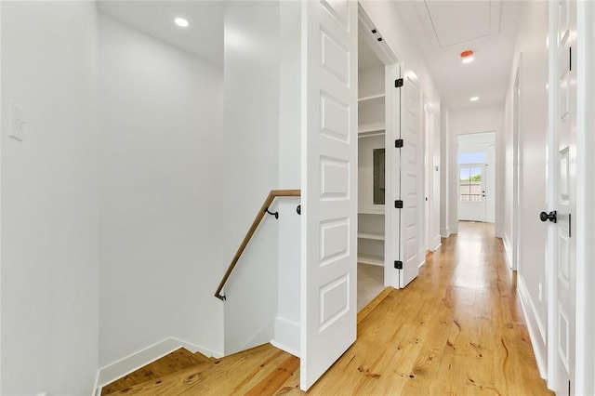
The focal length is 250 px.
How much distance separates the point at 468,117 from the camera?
603 centimetres

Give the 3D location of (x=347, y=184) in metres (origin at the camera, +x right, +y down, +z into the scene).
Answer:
(0.33, -0.09, 1.64)

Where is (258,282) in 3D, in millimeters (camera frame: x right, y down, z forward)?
(-332, 724, 2131)

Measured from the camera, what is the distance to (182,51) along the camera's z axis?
11.1ft

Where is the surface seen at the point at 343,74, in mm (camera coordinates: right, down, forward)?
(300, -804, 1617)

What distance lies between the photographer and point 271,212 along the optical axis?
6.46 feet

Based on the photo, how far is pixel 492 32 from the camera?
3.08 metres

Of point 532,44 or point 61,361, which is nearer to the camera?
point 61,361

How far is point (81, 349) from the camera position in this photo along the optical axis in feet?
5.89

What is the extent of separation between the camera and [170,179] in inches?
128

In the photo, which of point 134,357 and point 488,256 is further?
point 488,256

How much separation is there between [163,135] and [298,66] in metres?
2.25

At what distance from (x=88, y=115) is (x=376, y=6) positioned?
273 centimetres

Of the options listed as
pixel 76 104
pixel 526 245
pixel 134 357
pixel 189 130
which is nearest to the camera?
pixel 76 104

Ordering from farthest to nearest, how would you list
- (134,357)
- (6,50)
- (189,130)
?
1. (189,130)
2. (134,357)
3. (6,50)

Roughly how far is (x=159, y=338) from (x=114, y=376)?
20.2 inches

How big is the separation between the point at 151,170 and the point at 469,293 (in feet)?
12.7

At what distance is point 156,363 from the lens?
2.97 meters

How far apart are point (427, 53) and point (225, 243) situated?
382 centimetres

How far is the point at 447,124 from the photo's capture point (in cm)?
573

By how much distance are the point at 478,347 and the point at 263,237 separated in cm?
169

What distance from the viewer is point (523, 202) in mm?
2453

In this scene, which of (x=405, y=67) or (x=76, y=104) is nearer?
(x=76, y=104)
